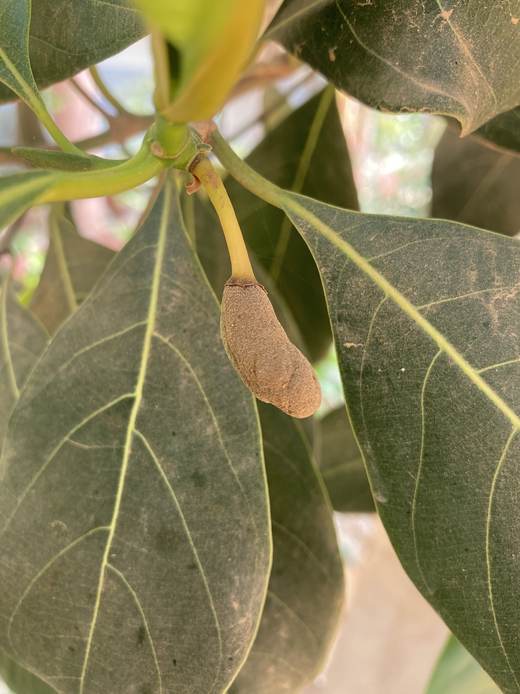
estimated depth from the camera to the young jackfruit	18.6 cm
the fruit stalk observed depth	21.0 cm
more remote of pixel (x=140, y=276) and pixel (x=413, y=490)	pixel (x=140, y=276)
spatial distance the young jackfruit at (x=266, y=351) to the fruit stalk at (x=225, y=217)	4.5 cm
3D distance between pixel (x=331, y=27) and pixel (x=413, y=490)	14.5 cm
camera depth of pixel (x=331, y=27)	24.0 cm
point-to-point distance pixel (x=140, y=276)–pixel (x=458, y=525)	12.8 cm
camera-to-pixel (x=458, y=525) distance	21.4 cm
